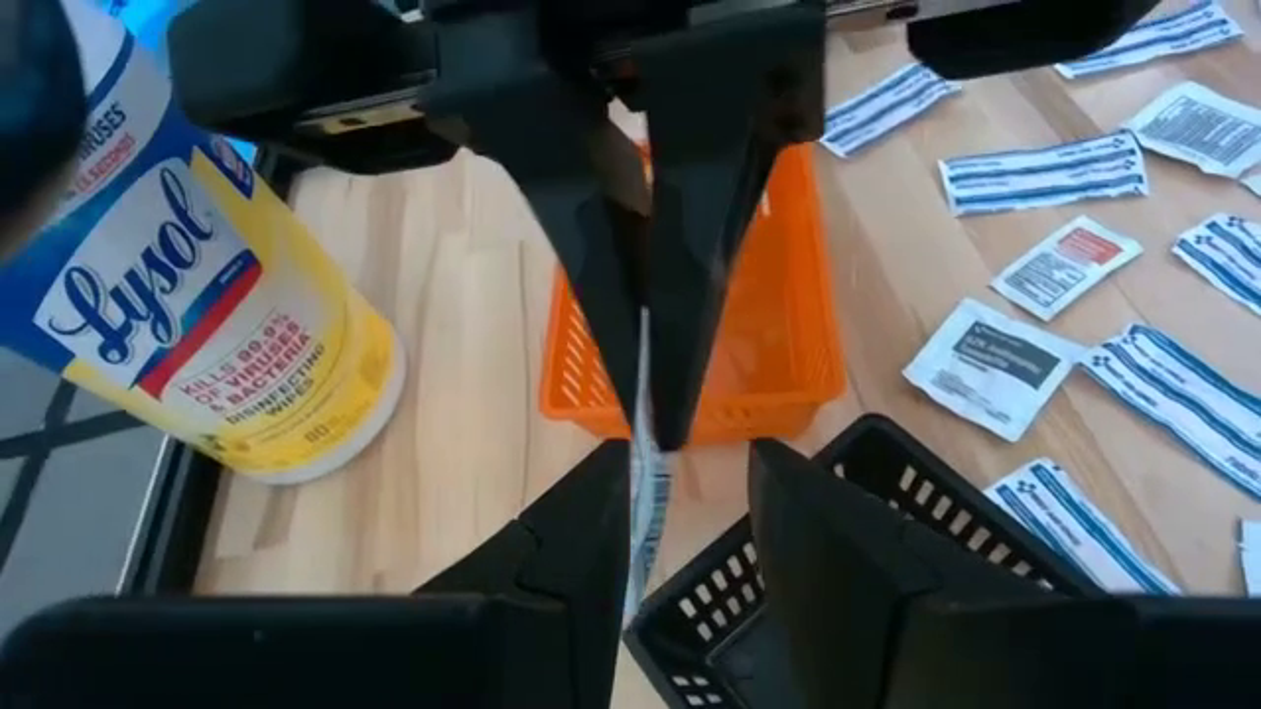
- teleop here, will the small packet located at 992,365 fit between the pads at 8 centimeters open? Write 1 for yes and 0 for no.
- 1
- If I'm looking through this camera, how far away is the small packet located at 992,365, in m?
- 0.271 meters.
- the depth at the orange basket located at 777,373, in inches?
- 11.6 inches.
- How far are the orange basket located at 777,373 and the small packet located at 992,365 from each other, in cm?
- 9.0 centimeters.
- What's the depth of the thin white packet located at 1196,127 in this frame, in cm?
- 31.3 centimeters.
